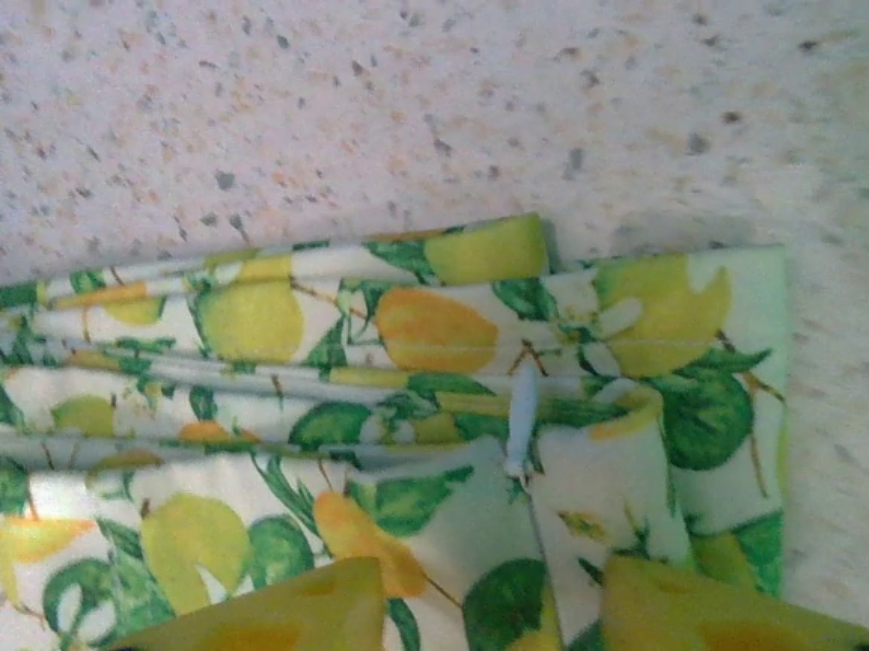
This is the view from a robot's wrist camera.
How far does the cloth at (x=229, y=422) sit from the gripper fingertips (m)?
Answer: Roughly 0.061 m.
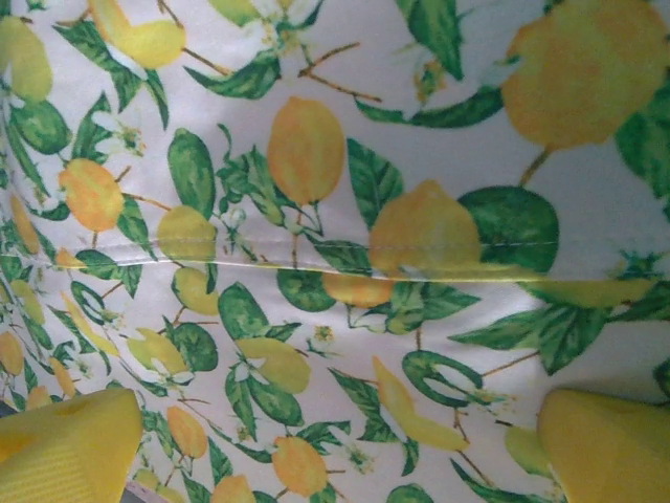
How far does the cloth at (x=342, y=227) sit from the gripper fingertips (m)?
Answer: Roughly 0.042 m.
